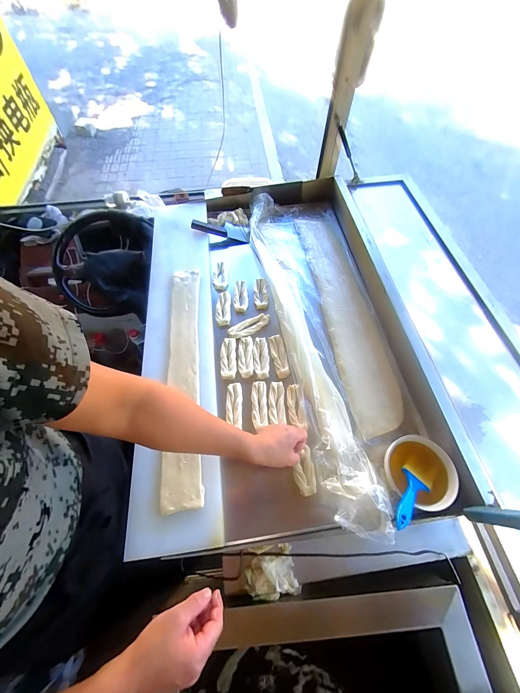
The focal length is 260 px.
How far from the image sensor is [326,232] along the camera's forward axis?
881mm

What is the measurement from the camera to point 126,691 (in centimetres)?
29.4

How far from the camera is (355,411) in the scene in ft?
1.899

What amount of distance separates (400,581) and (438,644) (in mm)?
96

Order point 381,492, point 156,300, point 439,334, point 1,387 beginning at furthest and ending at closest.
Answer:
1. point 439,334
2. point 156,300
3. point 381,492
4. point 1,387

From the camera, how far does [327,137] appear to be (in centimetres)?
90.8

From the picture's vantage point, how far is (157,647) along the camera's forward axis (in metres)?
0.317

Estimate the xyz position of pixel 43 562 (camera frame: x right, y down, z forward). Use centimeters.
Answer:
(-23.4, 23.3, 28.2)

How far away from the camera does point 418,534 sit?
1.699ft

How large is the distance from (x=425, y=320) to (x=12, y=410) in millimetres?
2746

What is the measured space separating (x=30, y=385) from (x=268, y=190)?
96.4 cm

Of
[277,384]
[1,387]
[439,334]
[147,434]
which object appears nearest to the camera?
[1,387]

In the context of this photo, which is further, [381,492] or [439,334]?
[439,334]

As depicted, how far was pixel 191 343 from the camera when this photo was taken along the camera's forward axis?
65.7cm

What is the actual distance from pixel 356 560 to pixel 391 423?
0.896 feet

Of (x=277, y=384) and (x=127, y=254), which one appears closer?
(x=277, y=384)

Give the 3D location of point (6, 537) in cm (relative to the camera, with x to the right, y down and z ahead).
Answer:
(-21.5, 16.2, 22.1)

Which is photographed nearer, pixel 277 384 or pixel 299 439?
pixel 299 439

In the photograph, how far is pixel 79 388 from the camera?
25.4cm

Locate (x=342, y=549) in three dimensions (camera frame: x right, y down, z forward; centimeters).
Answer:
(16.4, 40.2, 51.7)

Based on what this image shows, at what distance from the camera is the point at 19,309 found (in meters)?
0.207

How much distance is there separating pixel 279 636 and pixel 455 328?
2.411 metres

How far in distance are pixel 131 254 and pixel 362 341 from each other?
2.646 ft
